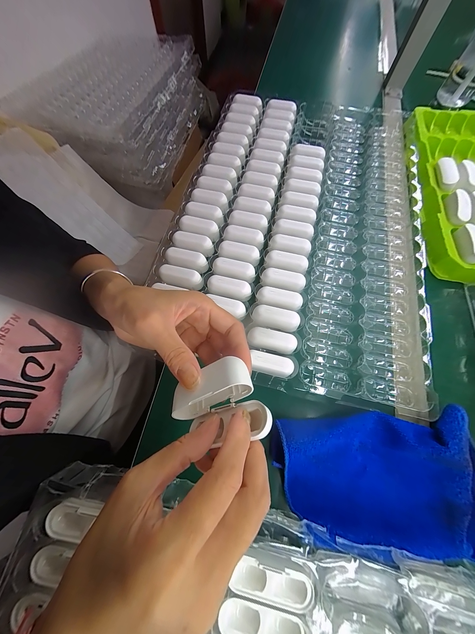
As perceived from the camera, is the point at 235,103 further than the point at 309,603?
Yes

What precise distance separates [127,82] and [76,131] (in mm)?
261

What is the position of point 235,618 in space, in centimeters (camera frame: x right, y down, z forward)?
(-0.1, 23.4, 16.1)

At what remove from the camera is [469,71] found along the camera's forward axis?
0.448 m

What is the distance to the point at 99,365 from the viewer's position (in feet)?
0.975

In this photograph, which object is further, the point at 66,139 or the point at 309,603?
the point at 66,139

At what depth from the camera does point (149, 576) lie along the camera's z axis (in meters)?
0.081

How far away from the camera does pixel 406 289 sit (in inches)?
12.18

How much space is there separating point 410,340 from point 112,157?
974mm

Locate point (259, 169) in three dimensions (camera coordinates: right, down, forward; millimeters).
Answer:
(39, -264, 372)

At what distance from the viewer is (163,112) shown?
29.46 inches

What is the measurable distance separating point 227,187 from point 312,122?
0.937 ft

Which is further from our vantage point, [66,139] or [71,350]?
[66,139]

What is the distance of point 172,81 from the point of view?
0.747m

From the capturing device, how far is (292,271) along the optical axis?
0.987 feet

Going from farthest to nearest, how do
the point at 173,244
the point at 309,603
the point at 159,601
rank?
the point at 173,244 → the point at 309,603 → the point at 159,601

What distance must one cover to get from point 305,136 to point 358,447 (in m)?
0.564

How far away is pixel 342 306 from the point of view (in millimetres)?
307

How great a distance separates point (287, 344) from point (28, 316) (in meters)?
0.268

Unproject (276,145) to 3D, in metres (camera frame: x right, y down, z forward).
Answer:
(0.076, -0.328, 0.397)

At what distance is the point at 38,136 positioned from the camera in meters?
0.575

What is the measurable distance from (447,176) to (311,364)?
40.3cm

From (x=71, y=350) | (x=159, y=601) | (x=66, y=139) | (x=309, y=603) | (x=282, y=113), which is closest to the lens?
(x=159, y=601)
